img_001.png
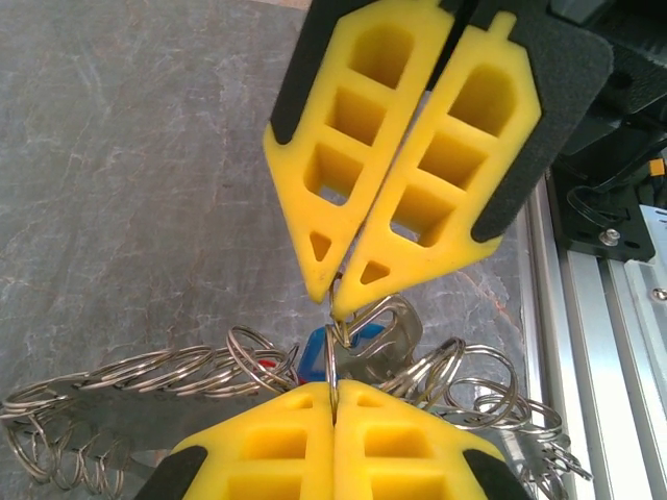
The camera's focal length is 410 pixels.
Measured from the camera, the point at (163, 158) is 0.340 meters away.
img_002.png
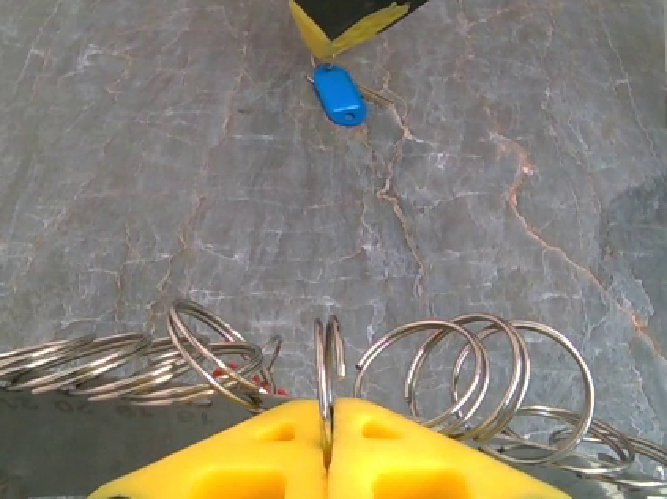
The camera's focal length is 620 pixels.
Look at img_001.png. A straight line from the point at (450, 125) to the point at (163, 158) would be 0.314 meters long.
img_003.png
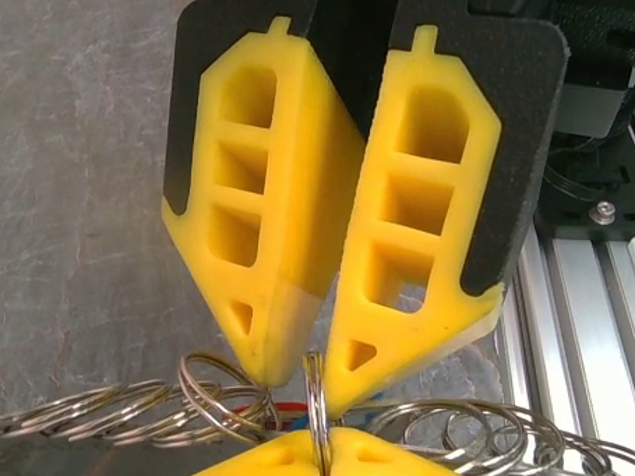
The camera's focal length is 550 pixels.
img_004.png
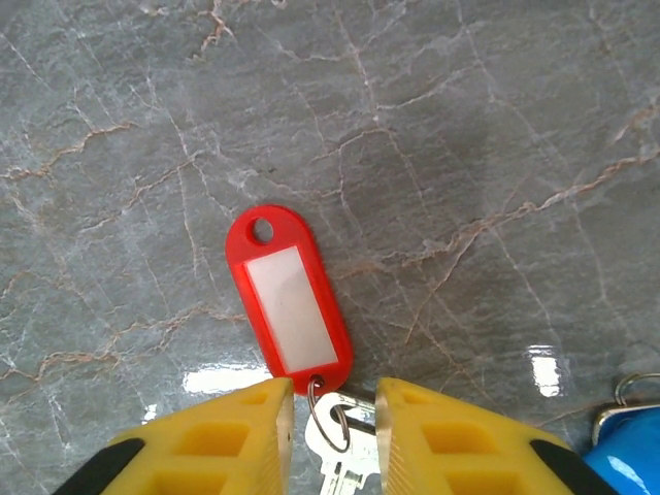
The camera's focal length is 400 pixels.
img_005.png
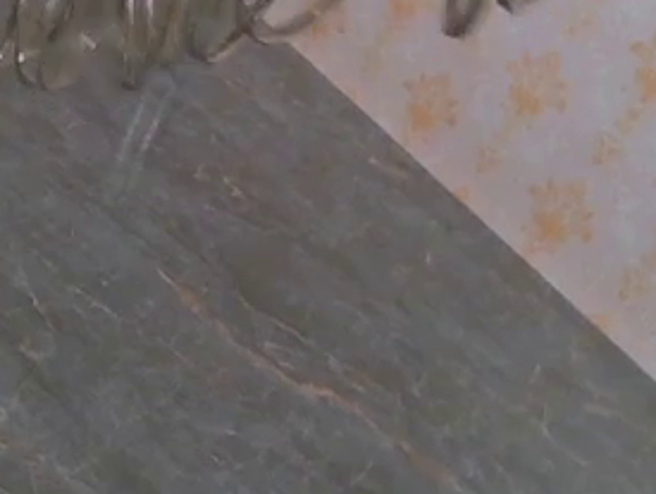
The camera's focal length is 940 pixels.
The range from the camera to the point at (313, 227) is 0.593 meters.
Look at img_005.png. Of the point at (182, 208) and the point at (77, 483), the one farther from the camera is the point at (182, 208).
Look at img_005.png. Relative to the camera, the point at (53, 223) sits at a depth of 0.470 meters.
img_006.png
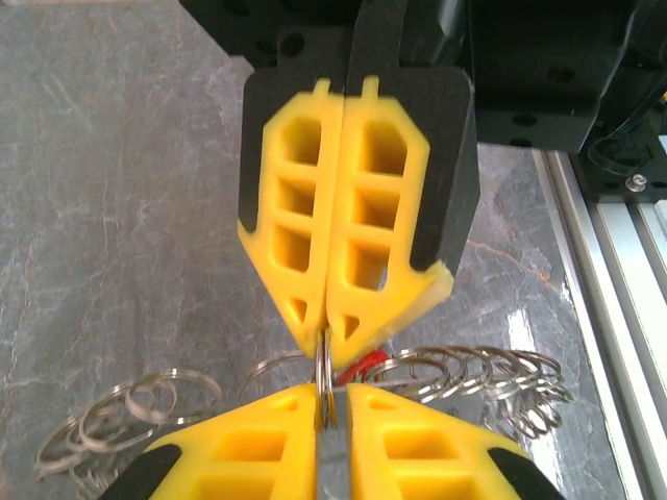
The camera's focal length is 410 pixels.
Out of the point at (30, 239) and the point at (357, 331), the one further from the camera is the point at (30, 239).
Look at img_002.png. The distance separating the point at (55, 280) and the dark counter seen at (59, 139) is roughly 0.088 meters.
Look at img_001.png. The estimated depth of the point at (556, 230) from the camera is 0.320 meters.
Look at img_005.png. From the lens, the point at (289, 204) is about 0.605 meters away.
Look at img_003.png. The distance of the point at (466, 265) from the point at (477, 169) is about 0.015 meters.
